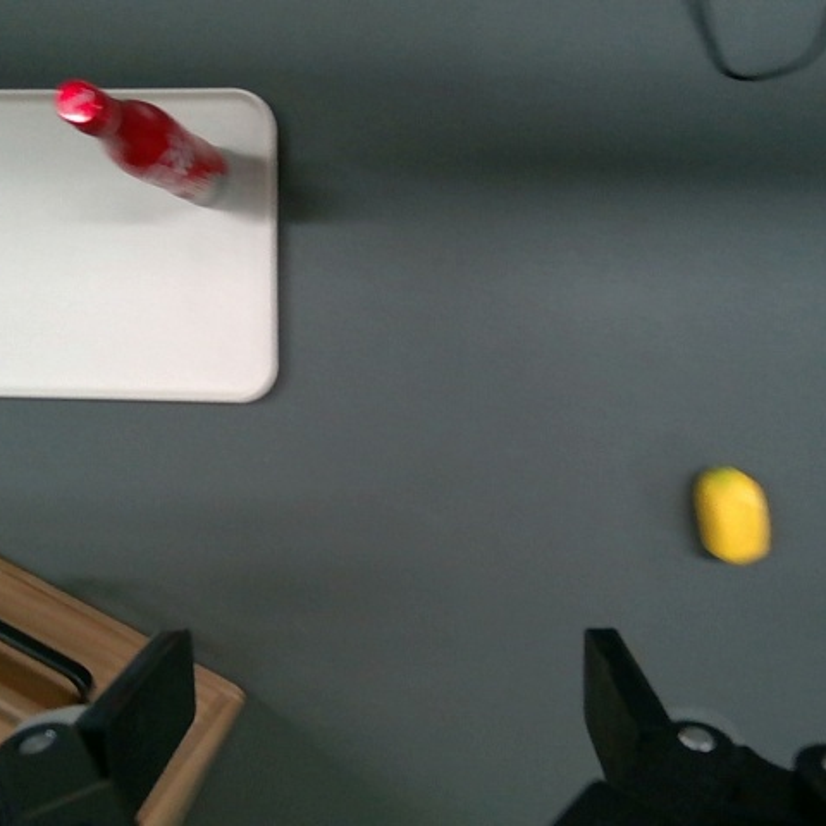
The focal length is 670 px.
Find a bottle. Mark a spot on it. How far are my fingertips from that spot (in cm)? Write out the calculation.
Where the fingertips would meet: at (381, 641), depth ≈ 15.5 cm
Bottle: at (148, 145), depth ≈ 44.6 cm
Ahead = object depth - fingertip depth = 44.6 - 15.5 = 29.1 cm
Right of the fingertips ≈ -17.6 cm
Down from the fingertips ≈ -23.5 cm
Distance = √(ahead² + right² + down²) = √(29.1² + (-17.6)² + (-23.5)²) = 41.3 cm
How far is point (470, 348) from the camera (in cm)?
58.3
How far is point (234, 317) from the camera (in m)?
0.587
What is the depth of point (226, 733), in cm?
59.8
